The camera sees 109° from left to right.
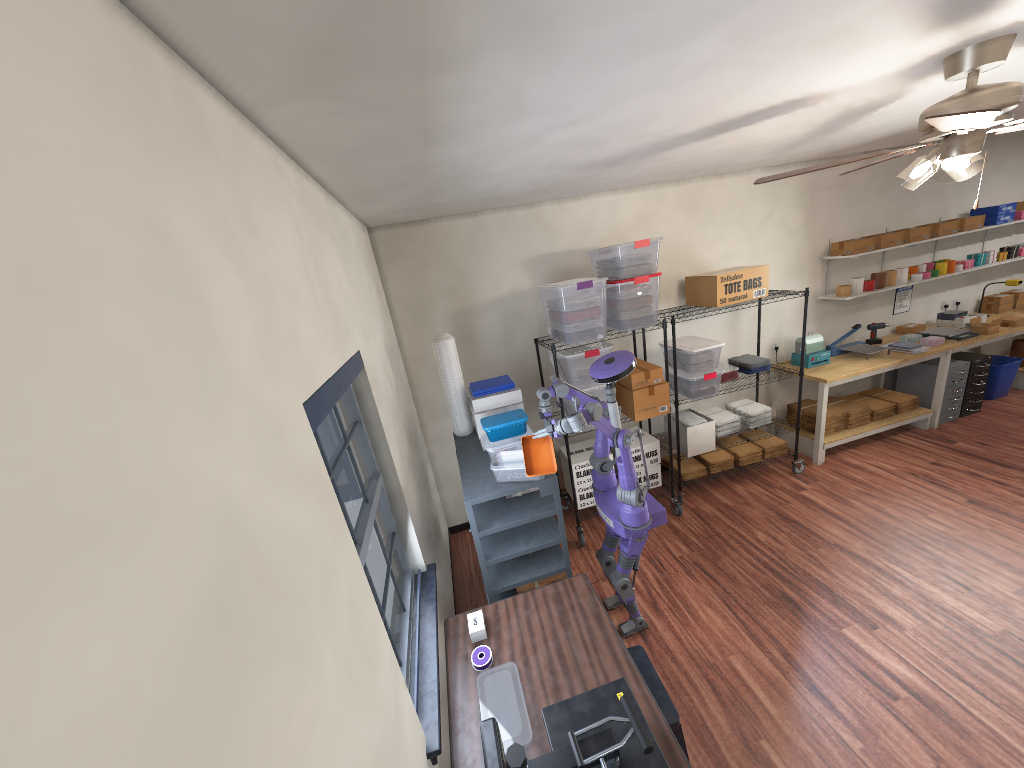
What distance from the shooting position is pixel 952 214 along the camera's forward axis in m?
3.79

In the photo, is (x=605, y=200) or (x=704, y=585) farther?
(x=605, y=200)

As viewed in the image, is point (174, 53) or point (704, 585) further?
point (704, 585)

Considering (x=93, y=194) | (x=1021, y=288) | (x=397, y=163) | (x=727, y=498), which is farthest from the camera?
(x=1021, y=288)

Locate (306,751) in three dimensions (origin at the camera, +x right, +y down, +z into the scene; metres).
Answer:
(-0.312, 0.558, 0.554)

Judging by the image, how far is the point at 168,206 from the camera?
0.53 meters

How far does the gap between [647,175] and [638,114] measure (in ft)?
4.69

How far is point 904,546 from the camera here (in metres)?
2.53

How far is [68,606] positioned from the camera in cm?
29.4

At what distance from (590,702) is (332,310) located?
1565 mm

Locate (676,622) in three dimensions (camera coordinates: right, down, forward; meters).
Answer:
(1.037, 1.503, 2.302)

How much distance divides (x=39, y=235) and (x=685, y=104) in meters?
1.73

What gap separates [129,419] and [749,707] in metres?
2.67

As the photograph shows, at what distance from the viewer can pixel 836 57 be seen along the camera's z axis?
117.7 centimetres

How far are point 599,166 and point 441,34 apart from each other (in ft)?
5.22

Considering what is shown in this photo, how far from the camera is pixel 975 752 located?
155.5 cm

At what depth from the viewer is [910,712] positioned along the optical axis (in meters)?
1.71

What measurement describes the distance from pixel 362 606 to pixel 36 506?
77.0 centimetres

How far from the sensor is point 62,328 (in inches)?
13.41

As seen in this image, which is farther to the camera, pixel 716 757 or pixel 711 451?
pixel 711 451

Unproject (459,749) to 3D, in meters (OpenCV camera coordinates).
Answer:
(-0.183, 1.277, 1.276)

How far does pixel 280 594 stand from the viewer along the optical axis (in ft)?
1.91

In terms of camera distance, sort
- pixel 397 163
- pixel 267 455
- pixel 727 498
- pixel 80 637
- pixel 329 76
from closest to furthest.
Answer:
pixel 80 637 < pixel 267 455 < pixel 329 76 < pixel 397 163 < pixel 727 498
